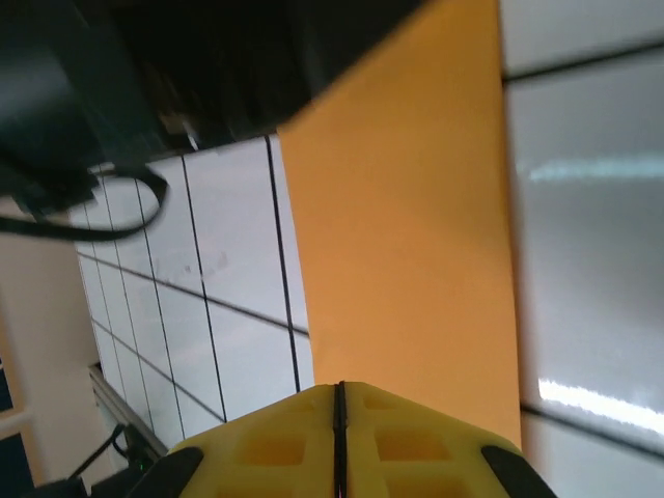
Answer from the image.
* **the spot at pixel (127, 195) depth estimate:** 37 centimeters
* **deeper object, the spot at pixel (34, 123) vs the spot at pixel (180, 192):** The spot at pixel (180, 192)
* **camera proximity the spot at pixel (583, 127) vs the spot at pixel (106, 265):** The spot at pixel (583, 127)
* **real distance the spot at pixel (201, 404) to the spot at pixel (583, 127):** 34 centimeters
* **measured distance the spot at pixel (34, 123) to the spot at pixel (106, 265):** 45 centimeters
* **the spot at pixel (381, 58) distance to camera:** 14 centimeters
